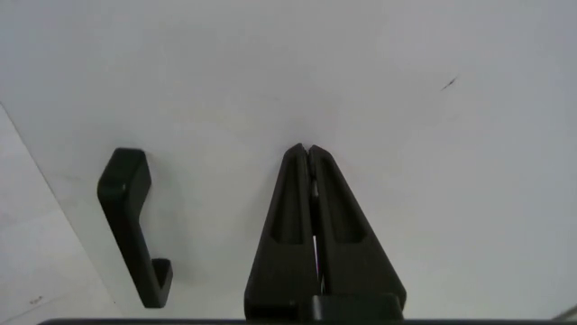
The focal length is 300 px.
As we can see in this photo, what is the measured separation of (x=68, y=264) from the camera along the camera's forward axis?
734 millimetres

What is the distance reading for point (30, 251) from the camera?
0.742m

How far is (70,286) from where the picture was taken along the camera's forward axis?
695mm
